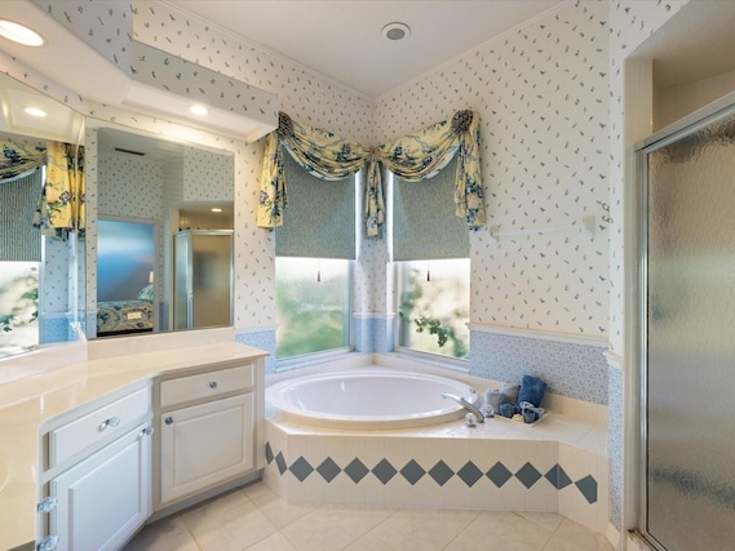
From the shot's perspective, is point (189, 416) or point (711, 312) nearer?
point (711, 312)

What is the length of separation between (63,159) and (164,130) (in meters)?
0.60

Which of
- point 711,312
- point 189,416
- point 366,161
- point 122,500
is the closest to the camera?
point 711,312

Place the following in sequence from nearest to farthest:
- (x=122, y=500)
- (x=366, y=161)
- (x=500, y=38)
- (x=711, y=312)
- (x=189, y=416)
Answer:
(x=711, y=312) → (x=122, y=500) → (x=189, y=416) → (x=500, y=38) → (x=366, y=161)

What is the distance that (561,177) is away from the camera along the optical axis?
88.6 inches

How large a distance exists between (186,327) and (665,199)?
8.57ft

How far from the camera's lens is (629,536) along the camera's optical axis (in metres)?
1.61

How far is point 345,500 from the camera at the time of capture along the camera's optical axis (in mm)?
2014

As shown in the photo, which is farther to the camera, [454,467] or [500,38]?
[500,38]

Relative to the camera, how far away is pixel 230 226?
8.50 feet

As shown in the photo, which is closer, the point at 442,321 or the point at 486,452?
the point at 486,452

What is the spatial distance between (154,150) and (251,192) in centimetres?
63

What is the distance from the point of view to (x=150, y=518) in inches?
73.8

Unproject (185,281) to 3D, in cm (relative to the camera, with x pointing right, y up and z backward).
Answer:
(-114, -4, -239)

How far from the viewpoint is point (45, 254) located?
5.81ft

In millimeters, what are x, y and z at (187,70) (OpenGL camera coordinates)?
(-978, 1121, -2075)

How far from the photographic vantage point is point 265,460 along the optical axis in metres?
2.20

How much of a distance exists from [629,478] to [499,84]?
7.85 feet

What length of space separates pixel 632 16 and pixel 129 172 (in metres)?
2.60

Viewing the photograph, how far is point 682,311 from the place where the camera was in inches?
56.5

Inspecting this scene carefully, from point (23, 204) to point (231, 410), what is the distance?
4.42 ft

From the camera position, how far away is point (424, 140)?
286cm

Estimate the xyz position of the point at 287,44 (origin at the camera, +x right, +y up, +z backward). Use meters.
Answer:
(-0.55, 1.61, -2.63)
